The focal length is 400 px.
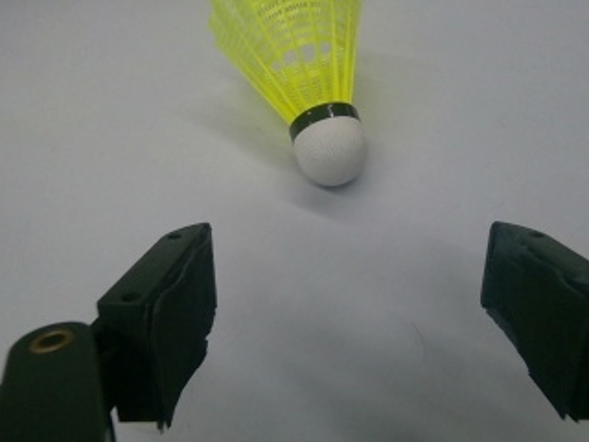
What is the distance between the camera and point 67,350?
0.205 ft

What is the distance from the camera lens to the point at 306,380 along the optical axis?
115mm

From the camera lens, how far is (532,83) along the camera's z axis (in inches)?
6.71

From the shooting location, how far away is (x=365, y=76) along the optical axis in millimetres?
186

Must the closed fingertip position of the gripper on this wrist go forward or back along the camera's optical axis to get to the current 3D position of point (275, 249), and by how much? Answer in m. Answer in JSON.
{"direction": "forward", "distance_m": 0.029}

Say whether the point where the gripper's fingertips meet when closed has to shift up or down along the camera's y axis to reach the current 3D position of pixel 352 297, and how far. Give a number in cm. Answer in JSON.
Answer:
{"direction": "down", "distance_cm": 1.8}

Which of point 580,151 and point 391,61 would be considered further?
point 391,61

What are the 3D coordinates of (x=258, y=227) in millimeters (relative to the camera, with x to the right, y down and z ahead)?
(-13, 2, 147)

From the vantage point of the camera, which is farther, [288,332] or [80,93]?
[80,93]

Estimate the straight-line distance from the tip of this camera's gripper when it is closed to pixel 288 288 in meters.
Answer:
0.030

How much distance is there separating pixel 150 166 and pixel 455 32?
6.34 inches

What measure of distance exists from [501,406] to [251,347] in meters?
0.072

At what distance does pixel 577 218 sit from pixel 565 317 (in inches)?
3.29

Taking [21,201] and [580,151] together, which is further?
[21,201]

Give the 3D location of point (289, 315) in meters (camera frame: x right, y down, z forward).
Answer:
(-0.001, 0.030, 0.126)

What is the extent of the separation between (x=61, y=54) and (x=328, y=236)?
0.626ft

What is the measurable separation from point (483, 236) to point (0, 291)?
0.554ft

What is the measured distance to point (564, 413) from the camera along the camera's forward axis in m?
0.068

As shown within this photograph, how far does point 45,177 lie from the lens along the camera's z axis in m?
0.174

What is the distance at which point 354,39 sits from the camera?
0.151m

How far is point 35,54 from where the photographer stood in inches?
9.00

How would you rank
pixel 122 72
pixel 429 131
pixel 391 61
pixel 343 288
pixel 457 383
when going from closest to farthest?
pixel 457 383 → pixel 343 288 → pixel 429 131 → pixel 391 61 → pixel 122 72

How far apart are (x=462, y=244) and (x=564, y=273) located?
6.4 centimetres

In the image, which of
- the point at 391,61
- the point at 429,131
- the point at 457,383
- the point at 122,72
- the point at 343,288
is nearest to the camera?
the point at 457,383

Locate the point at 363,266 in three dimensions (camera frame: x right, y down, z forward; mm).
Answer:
(23, 15, 133)

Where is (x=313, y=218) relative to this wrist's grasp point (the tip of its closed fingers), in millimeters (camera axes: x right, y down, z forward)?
(-7, -7, 34)

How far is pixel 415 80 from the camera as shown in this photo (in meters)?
0.180
